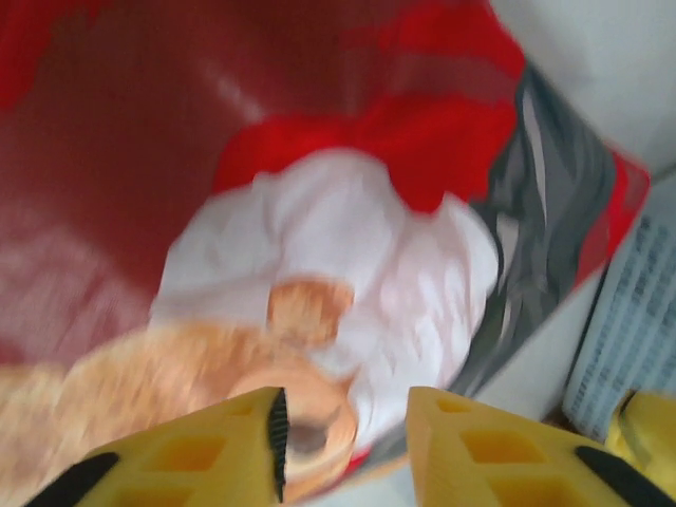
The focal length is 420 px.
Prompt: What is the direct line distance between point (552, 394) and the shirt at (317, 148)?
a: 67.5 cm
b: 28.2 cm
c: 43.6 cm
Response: c

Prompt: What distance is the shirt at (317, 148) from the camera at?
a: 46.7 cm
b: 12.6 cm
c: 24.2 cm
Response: b

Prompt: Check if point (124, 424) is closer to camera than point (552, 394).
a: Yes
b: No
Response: a

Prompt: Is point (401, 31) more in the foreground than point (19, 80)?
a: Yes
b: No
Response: b

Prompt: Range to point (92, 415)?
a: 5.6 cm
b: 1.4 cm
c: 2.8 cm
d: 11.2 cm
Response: d

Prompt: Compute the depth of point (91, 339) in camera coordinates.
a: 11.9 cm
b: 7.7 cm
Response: a

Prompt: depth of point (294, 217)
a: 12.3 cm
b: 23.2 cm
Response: a

